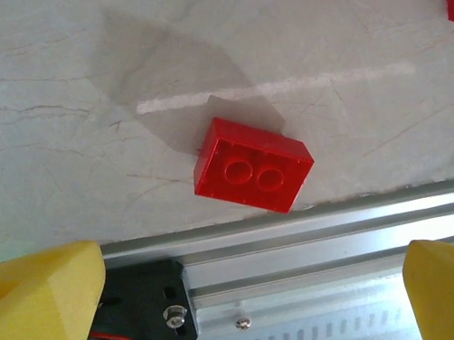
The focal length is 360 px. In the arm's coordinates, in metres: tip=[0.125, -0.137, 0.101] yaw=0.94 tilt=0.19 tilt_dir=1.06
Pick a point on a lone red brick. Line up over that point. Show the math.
Lone red brick: pixel (253, 164)
Going straight down, the gripper lands at: (222, 140)
Gap right in the picture ≈ 0.014 m
Gap up in the picture ≈ -0.013 m
Picture right, in the arm's axes = (cos(yaw), sin(yaw)) = (cos(0.94), sin(0.94)) = (0.590, 0.808)
Picture up, in the arm's axes = (-sin(yaw), cos(yaw)) = (-0.808, 0.590)
Move = gap right · picture right + gap up · picture up = 0.014 · (0.590, 0.808) + (-0.013) · (-0.808, 0.590) = (0.019, 0.004) m
Goal = tip + move = (0.125, -0.137) + (0.019, 0.004) = (0.144, -0.133) m
Length of the move = √(0.019² + 0.004²) = 0.019 m
Lined up already (within 0.02 m)? 0.019 < 0.02, so yes
